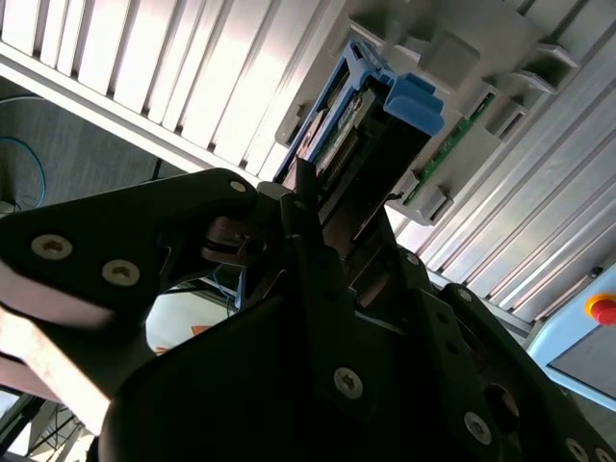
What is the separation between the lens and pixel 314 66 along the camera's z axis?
0.371 m

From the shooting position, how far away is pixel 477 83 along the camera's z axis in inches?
14.23

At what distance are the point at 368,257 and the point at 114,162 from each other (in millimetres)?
1425

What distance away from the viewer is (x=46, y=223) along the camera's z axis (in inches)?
2.84

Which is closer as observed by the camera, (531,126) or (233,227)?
(233,227)

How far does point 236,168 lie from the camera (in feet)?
1.433

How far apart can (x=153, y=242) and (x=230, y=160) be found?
0.364 m

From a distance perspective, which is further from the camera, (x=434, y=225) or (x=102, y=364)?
(x=434, y=225)

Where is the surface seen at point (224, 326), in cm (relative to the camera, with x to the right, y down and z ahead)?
(-1.6, 1.9, 7.4)

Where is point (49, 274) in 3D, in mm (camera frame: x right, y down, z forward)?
(-43, 8, 64)

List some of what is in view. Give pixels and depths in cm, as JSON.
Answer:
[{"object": "disk", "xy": [339, 148], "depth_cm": 14.5}]

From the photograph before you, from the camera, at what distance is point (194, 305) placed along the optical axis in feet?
4.689

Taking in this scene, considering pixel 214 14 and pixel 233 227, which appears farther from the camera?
pixel 214 14

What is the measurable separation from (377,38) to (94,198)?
302mm

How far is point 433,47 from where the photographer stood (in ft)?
0.767

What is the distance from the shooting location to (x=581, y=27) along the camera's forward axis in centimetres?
33.9

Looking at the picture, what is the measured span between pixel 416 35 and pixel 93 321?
0.369 metres

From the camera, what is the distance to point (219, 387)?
0.063 m
